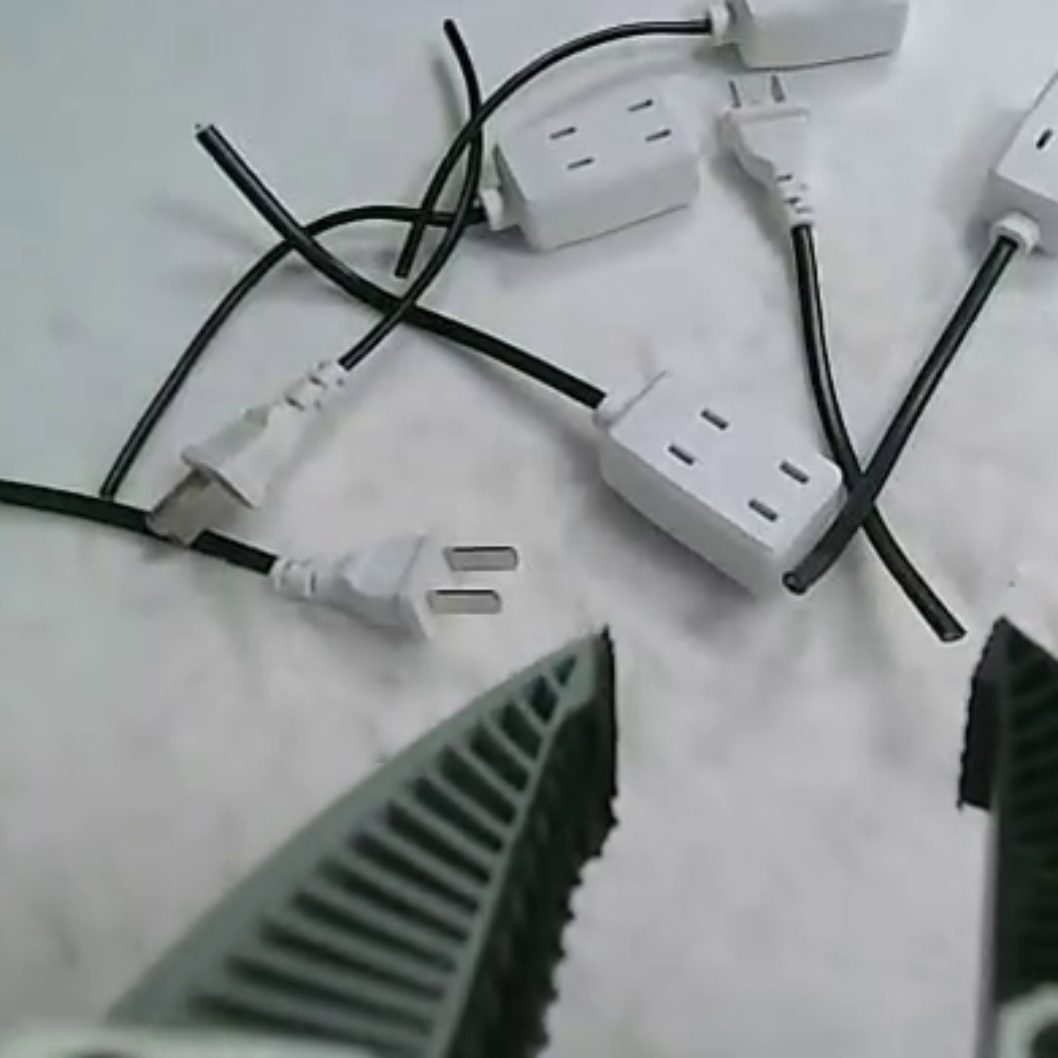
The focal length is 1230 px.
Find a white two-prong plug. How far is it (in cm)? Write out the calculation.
Pixel: (399, 585)
Opposite edges: (395, 539), (395, 629)
Size in pixels = 629 - 539 = 90 px
Actual size ≈ 1.7 cm
Distance = focal length · actual size / size in pixels = 1230 · 1.7 / 90 = 23.2 cm
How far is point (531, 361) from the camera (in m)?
0.256
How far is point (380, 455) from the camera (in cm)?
25.6
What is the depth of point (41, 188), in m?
0.290
